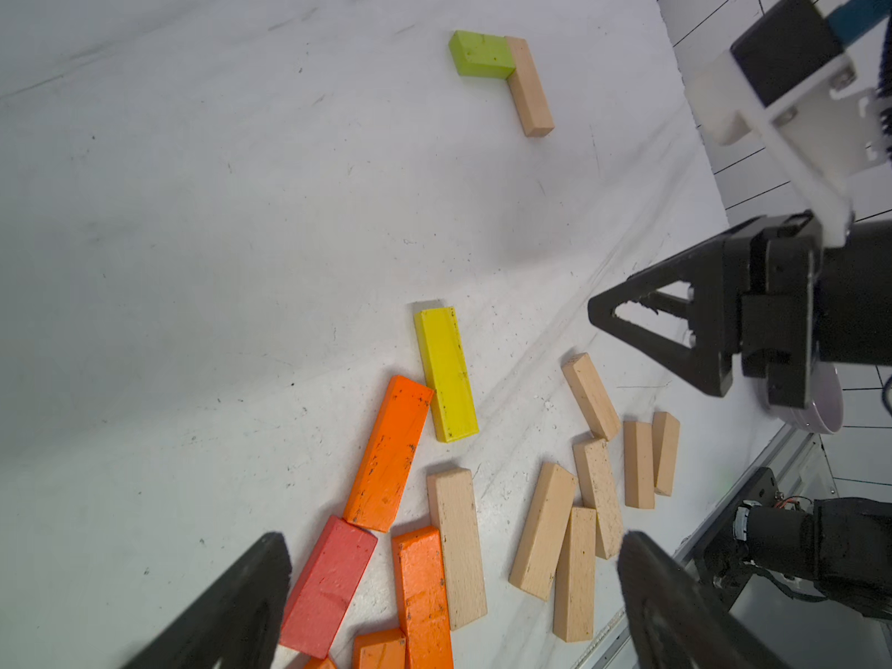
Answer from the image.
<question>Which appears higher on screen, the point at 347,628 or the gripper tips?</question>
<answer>the gripper tips</answer>
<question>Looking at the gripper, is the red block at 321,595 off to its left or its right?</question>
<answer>left</answer>
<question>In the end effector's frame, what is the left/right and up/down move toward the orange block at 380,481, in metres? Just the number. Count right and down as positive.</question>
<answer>-0.040, 0.092</answer>
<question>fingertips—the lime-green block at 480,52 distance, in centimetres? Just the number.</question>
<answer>38.2</answer>
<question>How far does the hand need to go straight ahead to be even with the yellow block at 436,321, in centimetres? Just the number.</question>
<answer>18.4</answer>
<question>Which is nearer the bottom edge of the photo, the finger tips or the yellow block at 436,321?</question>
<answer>the finger tips</answer>
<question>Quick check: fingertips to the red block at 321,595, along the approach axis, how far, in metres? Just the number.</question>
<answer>0.061</answer>
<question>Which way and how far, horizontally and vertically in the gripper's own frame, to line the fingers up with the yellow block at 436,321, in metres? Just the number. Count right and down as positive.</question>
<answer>-0.006, 0.026</answer>
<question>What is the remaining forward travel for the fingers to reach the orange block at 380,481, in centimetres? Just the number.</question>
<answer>10.6</answer>
